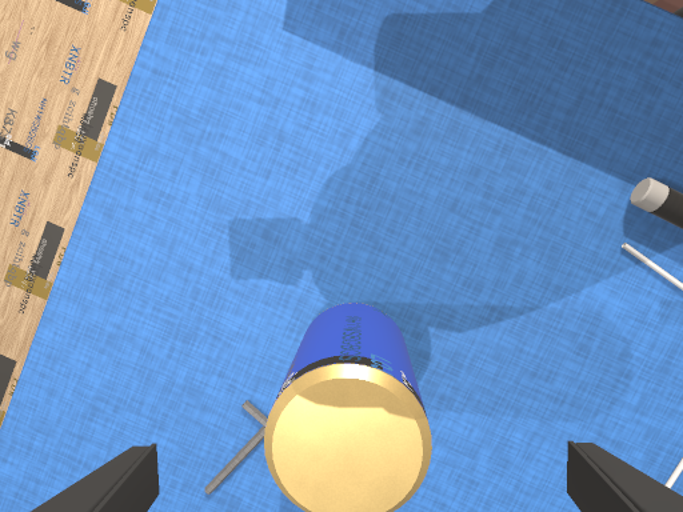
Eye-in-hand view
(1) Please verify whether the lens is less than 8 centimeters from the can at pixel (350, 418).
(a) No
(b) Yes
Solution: (a)
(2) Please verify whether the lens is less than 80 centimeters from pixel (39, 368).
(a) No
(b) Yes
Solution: (b)
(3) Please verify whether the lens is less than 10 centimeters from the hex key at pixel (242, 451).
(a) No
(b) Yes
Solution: (a)
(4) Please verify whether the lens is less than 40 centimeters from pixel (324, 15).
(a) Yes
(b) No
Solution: (a)
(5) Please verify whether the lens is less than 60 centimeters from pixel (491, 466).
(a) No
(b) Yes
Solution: (b)
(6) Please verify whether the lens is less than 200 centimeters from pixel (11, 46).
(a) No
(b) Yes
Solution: (b)
